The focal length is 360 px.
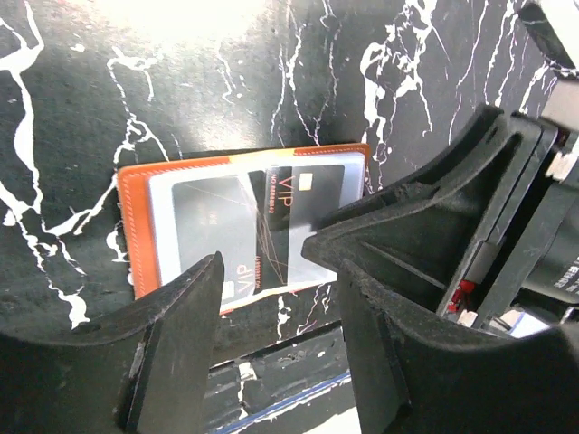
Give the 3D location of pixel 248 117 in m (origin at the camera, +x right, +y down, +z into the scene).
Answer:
(-0.019, -0.057, 0.197)

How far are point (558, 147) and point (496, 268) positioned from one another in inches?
2.23

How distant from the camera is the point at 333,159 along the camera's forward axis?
0.739 ft

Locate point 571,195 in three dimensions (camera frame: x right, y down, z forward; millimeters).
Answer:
(110, -9, 134)

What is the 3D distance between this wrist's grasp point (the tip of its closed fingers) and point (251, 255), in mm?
75

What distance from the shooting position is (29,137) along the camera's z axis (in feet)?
0.499

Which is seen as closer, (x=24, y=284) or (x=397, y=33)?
(x=24, y=284)

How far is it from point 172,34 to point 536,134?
0.159 m

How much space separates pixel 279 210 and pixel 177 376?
140 mm

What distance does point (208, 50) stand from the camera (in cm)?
17.4

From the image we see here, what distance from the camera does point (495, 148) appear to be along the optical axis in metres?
0.138

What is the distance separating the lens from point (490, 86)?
0.287 m

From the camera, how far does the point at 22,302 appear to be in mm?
176

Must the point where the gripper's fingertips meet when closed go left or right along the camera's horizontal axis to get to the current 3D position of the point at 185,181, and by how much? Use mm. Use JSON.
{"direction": "left", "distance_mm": 49}

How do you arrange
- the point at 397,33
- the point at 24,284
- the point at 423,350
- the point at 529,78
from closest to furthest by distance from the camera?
the point at 423,350 < the point at 24,284 < the point at 397,33 < the point at 529,78

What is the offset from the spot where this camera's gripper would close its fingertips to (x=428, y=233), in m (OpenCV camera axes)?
(0.072, -0.012, 0.023)

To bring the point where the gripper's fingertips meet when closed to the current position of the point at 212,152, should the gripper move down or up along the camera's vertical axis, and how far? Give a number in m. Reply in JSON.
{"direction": "up", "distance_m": 0.056}

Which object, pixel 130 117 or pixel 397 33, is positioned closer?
pixel 130 117

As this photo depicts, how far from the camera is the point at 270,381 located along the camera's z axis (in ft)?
0.973

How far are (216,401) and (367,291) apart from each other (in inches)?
8.84

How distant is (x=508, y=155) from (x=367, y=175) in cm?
12.2

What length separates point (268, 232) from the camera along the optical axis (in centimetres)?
22.1

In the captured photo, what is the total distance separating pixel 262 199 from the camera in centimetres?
21.0

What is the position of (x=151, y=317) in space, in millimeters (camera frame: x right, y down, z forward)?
(-30, 23, 82)

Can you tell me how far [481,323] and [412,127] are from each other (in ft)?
0.494

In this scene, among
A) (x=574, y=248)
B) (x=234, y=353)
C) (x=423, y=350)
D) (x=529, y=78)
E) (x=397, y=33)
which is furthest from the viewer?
(x=529, y=78)
